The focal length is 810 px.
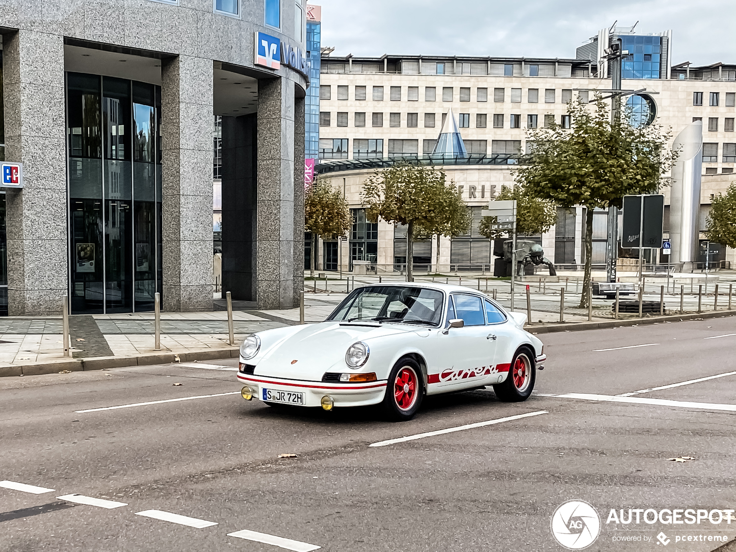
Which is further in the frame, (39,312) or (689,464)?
(39,312)

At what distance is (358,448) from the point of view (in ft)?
23.1

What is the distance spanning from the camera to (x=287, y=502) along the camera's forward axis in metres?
5.39

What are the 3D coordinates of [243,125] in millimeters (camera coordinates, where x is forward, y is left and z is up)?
(29781, 4582, 5550)

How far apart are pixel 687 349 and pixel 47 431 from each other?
1334 cm

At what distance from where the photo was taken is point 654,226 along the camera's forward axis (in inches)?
966

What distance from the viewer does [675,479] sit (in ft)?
20.3

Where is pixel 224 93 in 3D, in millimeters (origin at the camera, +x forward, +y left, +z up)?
(26891, 4785, 6093)

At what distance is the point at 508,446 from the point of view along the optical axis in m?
7.29

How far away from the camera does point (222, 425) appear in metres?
8.06

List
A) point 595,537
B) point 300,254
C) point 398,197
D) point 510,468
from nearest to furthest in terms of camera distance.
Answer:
point 595,537, point 510,468, point 300,254, point 398,197

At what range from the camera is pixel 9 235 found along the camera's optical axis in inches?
813

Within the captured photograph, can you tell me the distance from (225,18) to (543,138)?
40.3 ft

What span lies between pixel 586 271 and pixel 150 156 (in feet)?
48.4

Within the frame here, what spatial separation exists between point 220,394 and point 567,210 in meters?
21.5

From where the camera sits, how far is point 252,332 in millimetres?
17828

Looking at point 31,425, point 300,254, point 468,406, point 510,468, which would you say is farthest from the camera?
point 300,254

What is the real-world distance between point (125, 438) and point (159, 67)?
60.4ft

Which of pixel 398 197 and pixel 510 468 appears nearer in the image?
pixel 510 468

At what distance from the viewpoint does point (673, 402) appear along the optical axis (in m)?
9.95

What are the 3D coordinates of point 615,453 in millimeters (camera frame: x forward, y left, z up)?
(7059, -2166, -1549)

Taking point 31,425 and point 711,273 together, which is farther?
point 711,273

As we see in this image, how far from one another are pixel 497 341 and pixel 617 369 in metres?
4.52
